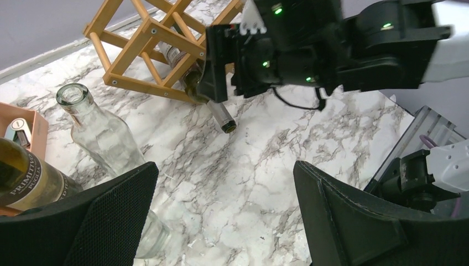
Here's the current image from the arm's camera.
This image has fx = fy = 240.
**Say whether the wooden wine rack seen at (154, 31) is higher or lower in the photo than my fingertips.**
Higher

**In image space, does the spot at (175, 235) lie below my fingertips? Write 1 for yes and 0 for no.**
1

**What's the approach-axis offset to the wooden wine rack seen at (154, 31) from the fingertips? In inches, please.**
~9.6 in

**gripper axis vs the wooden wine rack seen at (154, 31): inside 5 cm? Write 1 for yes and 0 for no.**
0

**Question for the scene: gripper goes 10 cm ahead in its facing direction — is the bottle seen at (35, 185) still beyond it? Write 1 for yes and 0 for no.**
0

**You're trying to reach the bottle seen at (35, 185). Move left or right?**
Left

